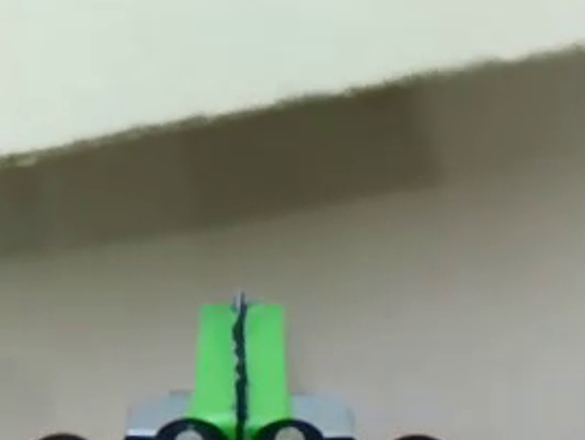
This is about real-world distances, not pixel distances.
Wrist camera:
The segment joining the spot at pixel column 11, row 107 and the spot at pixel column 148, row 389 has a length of 111 mm.
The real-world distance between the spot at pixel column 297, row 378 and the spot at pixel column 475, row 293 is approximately 61 mm.
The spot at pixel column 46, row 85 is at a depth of 155 mm.
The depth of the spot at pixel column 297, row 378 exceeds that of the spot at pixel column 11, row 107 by 79 mm.
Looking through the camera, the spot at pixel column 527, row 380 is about 227 mm away.
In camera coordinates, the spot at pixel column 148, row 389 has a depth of 233 mm.
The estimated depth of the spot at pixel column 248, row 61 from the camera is 153 mm.
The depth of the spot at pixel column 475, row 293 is 239 mm.
